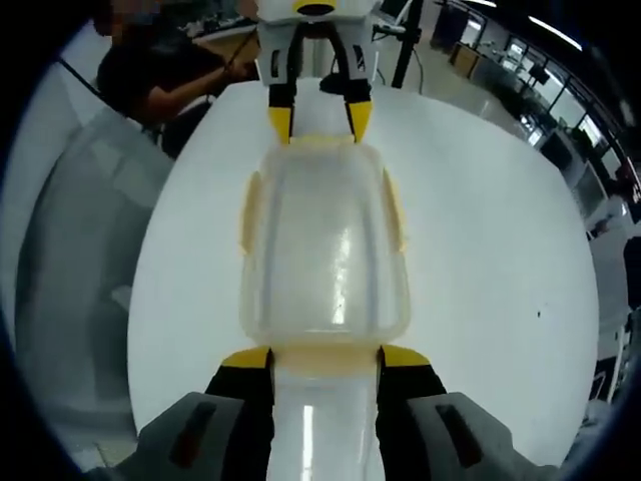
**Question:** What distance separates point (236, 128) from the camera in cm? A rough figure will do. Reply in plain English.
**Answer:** Somewhere near 28 cm.

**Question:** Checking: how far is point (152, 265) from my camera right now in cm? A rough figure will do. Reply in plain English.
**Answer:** Estimated at 20 cm.

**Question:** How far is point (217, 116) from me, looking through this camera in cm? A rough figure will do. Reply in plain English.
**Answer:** The camera is 30 cm from point (217, 116).

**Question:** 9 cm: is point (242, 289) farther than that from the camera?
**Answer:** yes

